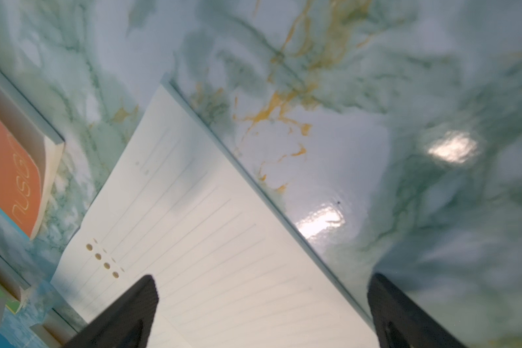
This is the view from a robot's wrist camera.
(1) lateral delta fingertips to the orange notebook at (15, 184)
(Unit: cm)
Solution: 18.2 to the left
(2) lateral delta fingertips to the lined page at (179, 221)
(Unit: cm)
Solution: 4.2 to the left
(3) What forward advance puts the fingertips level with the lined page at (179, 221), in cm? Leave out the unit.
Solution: 3.3
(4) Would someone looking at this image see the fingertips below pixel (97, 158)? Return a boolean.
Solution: true
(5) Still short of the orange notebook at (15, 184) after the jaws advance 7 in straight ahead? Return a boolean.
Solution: false
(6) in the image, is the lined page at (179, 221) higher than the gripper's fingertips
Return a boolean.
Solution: true
